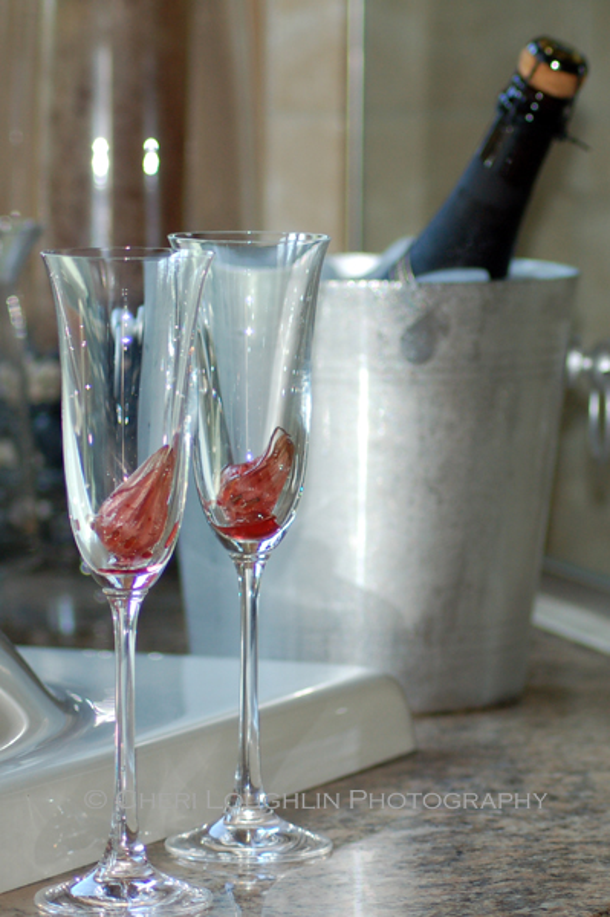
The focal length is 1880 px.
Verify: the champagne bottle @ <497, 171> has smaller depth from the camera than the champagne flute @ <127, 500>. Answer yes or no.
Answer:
No
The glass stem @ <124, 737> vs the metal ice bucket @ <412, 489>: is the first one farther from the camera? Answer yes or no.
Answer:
No
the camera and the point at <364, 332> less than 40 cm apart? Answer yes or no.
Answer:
No
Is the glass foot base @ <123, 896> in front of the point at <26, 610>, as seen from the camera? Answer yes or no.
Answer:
Yes
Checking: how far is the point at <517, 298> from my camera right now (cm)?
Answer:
87.3 cm, roughly.
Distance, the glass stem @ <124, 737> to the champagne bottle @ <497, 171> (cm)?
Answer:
Estimated: 38.9 cm.
